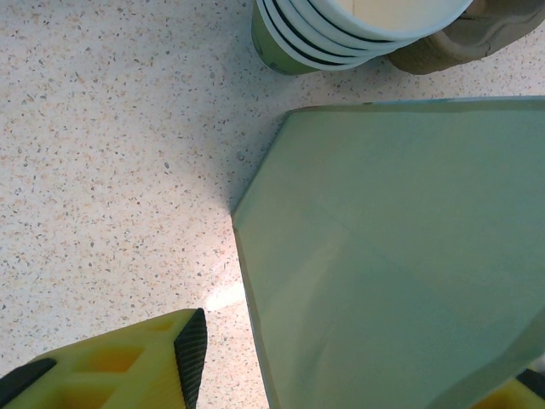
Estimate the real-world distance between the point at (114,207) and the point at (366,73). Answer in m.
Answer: The distance is about 0.255 m.
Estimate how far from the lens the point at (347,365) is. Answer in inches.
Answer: Estimated at 3.1 in.
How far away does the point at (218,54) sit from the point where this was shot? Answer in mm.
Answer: I'd estimate 276 mm.
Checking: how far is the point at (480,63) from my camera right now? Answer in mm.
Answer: The point at (480,63) sits about 324 mm away.
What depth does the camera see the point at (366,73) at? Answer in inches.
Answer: Approximately 12.0 in.
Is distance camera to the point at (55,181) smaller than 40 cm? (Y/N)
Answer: Y
